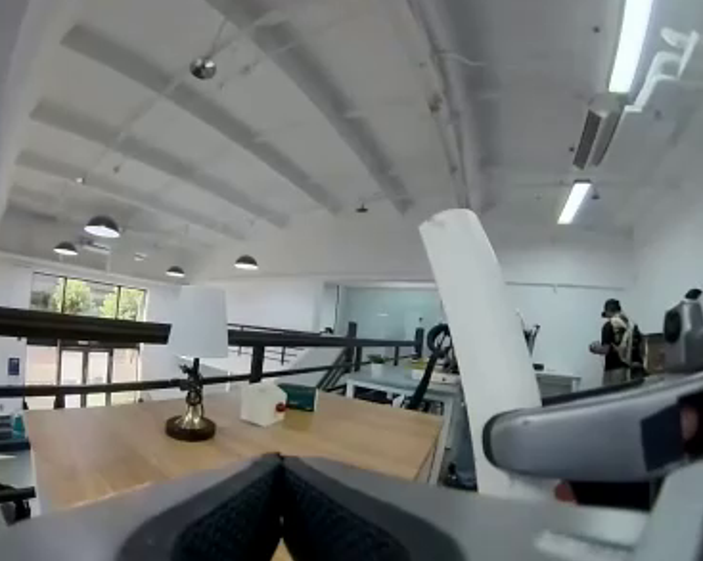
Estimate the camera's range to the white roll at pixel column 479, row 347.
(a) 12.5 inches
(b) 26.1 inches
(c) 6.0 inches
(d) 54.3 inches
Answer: c
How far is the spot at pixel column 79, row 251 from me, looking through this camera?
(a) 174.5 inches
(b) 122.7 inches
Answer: a
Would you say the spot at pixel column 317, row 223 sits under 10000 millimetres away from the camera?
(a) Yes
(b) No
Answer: a
